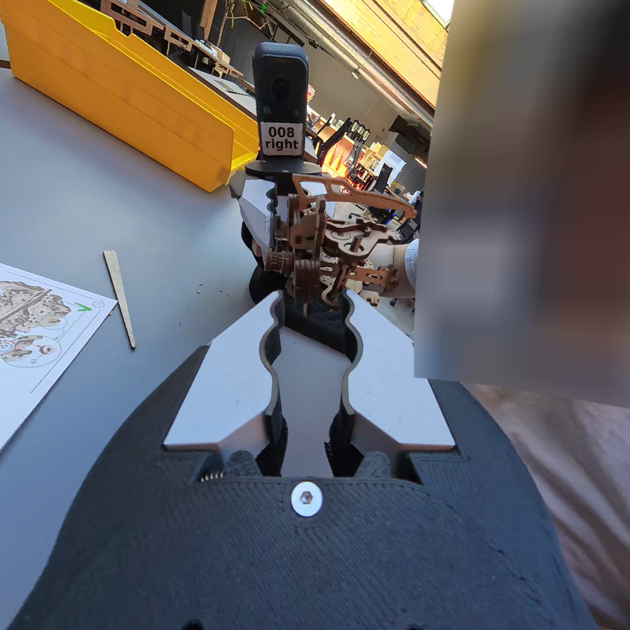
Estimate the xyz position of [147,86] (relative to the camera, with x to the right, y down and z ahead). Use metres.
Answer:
(-0.213, -0.291, 0.336)

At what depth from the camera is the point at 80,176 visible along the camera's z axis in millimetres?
277

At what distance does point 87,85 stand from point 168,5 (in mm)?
7627

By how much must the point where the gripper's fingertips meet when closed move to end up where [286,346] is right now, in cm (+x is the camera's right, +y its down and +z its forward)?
(-2.8, 4.6, 11.5)

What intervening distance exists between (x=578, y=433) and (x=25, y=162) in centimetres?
54.3

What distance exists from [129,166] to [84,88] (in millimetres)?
116

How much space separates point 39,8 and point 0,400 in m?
0.450

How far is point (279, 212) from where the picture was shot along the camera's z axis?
0.840 ft

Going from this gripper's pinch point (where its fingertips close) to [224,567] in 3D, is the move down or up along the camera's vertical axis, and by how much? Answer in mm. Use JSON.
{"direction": "down", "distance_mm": 55}

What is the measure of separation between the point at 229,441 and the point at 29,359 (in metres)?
0.156

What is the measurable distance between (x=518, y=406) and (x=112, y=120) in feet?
1.985

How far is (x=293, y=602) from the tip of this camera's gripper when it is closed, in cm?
12.7

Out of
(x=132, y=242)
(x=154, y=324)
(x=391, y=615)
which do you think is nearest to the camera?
(x=391, y=615)

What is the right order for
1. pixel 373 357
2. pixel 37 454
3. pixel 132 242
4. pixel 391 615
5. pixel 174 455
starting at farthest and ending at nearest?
pixel 132 242, pixel 37 454, pixel 373 357, pixel 174 455, pixel 391 615

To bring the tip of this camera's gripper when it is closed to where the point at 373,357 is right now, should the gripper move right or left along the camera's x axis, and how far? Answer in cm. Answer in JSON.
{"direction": "right", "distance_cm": 2.0}

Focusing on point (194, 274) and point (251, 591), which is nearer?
point (251, 591)

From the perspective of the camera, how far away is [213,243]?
328mm

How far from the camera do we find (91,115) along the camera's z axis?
1.189ft

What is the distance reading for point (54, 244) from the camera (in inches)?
7.98

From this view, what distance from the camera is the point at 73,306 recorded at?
177 millimetres

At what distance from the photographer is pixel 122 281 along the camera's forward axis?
0.701ft

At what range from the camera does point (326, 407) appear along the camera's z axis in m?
0.240

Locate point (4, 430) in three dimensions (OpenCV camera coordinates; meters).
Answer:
(-0.140, 0.052, 0.119)

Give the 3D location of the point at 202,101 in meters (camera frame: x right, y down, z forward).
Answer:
(-0.214, -0.407, 0.505)

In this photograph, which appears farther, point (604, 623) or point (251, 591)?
point (604, 623)

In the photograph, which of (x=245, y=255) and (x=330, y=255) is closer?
(x=330, y=255)

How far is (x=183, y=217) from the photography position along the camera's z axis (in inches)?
13.12
